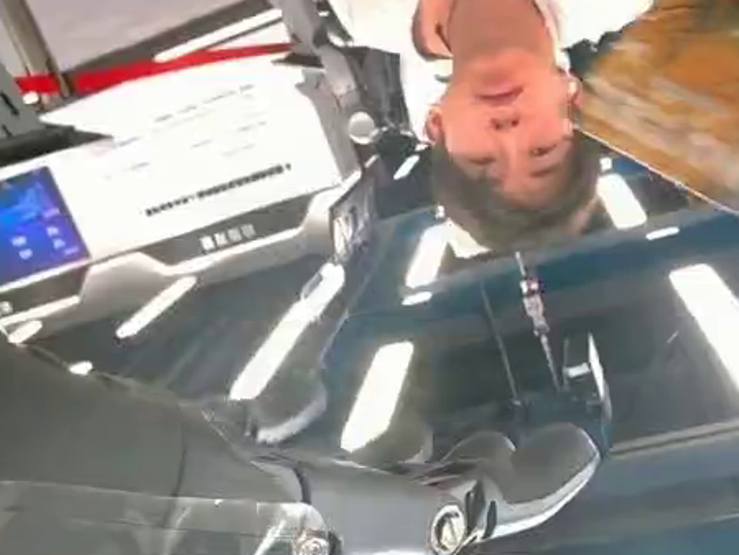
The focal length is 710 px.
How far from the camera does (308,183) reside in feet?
22.57

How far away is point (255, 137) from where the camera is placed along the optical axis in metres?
6.80

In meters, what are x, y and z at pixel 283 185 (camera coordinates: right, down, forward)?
(-0.813, -0.890, 6.906)

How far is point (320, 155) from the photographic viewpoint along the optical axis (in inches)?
267.09

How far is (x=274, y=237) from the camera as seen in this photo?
700.2 cm

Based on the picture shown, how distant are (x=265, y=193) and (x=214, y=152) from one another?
617 mm

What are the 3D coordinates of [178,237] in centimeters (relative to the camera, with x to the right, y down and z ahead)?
(-189.5, -39.9, 723.4)

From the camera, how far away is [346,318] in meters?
4.80

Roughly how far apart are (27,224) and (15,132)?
640.6 cm

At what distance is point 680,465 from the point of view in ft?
7.46

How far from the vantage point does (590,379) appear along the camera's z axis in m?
2.15

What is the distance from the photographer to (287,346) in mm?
4683

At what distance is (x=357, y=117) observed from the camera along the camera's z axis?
2.08 m

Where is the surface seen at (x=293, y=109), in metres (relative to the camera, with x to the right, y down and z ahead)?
(-0.696, -1.565, 6.658)
